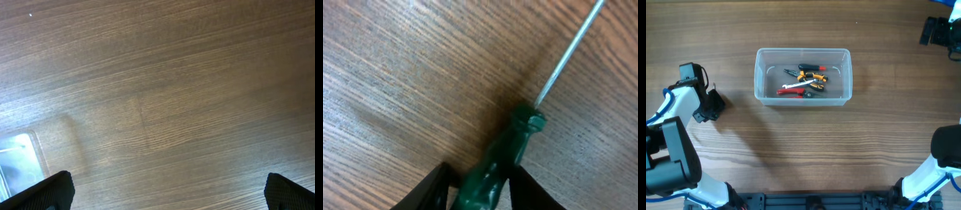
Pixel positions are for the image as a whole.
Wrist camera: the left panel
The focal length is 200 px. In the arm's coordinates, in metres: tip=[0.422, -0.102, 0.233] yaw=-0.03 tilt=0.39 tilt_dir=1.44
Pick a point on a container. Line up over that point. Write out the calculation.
Container: pixel (13, 161)
Spot straight below the gripper: (164, 123)
Gap right in the image: about -0.263 m
Gap up in the image: about -0.067 m
Image right, in the arm's axes = (cos(yaw), sin(yaw)) = (cos(-0.03), sin(-0.03)) = (1.000, -0.030)
Image up, in the arm's axes = (-sin(yaw), cos(yaw)) = (0.030, 1.000)
Move = gap right * image right + gap up * image up = -0.263 * (1.000, -0.030) + (-0.067) * (0.030, 1.000) = (-0.265, -0.059) m
Target = tip + move = (0.422, -0.102) + (-0.265, -0.059) = (0.157, -0.161) m
Distance to move = sqrt((-0.265)^2 + (-0.059)^2) = 0.271 m
Already lined up (within 0.02 m)? 0.271 >= 0.02, so no
